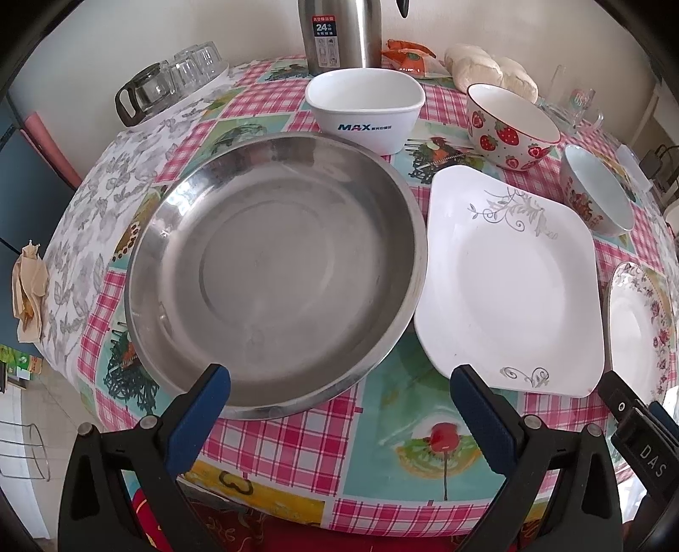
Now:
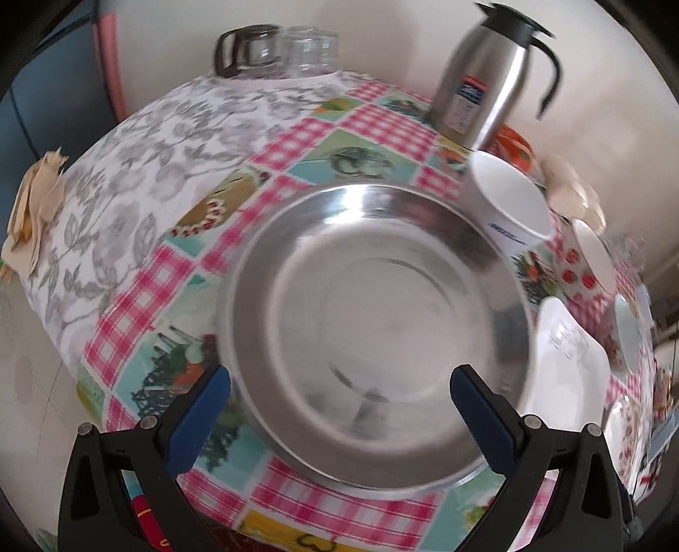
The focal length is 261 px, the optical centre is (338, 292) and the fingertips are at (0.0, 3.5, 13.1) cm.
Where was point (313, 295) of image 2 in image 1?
[194, 262]
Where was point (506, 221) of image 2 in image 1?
[352, 116]
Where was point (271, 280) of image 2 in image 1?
[163, 264]
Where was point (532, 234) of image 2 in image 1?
[390, 112]
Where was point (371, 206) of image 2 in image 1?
[228, 170]
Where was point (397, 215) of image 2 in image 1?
[252, 167]
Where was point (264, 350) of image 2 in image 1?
[165, 319]
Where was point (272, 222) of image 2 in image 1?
[150, 222]
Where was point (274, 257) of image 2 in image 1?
[160, 246]
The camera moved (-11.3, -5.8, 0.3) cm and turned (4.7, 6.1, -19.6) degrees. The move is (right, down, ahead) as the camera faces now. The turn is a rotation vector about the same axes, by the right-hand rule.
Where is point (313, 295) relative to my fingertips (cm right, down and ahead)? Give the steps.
Same point in image 1: (194, 262)
Lens distortion: too large to triangulate
Depth ≈ 18.9 cm
Right of the camera = (x − centre x) × depth / focal length = (313 − 338) × 18.9 / 261 = -1.8 cm
Down from the camera = (y − centre y) × depth / focal length = (295 − 292) × 18.9 / 261 = 0.2 cm
From the fingertips = (right, down, depth) − fingertips = (-1.8, 0.2, 18.9) − (0.0, 3.5, 13.1) = (-1.8, -3.3, 5.8) cm
Would closing now pinch that exact spot? no
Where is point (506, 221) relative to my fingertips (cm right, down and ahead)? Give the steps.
Same point in image 1: (352, 116)
Lens distortion: too large to triangulate
Depth ≈ 18.5 cm
Right of the camera ≈ 14.4 cm
Down from the camera ≈ -6.1 cm
From the fingertips = (right, down, depth) − fingertips = (14.4, -6.1, 18.5) − (0.0, 3.5, 13.1) = (14.4, -9.6, 5.4) cm
Would closing now pinch that exact spot? no
